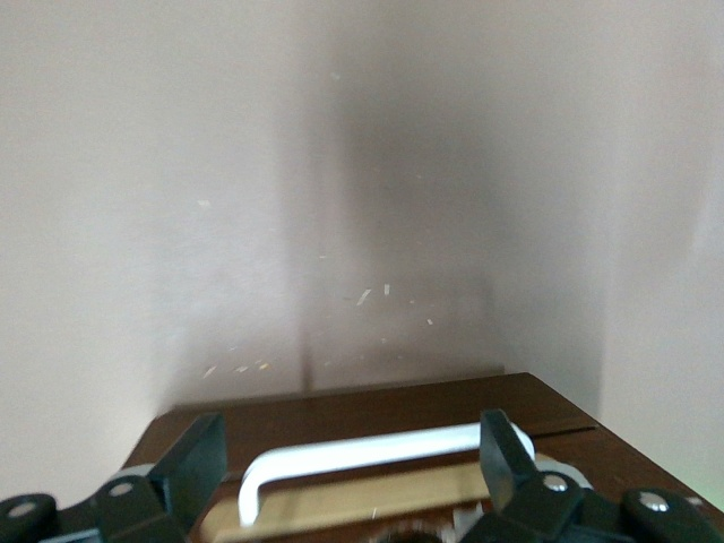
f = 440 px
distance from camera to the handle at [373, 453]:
257 mm
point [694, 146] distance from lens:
412 mm
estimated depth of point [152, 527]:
88 mm
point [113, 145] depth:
326 mm
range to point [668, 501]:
95 mm
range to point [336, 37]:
340 mm
